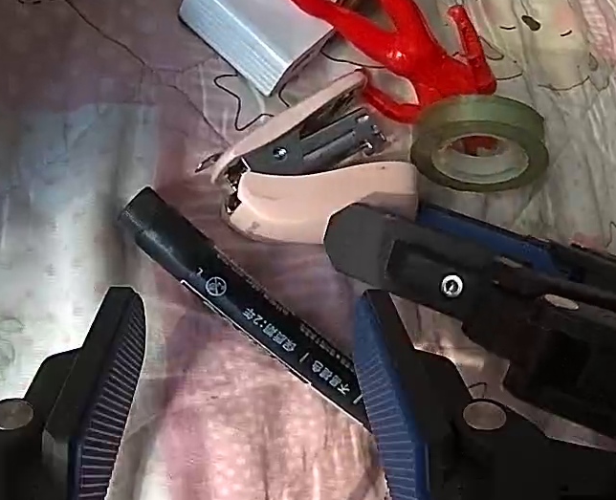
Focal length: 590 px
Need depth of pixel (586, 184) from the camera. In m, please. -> roughly 0.246 m
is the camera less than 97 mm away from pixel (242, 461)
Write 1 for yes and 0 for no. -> 0
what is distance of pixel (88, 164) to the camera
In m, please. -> roughly 0.157 m
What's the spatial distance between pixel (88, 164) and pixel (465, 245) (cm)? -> roughly 10.4 cm
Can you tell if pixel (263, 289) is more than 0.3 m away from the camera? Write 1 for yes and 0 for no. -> 0
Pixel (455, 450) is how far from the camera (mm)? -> roughly 81 mm
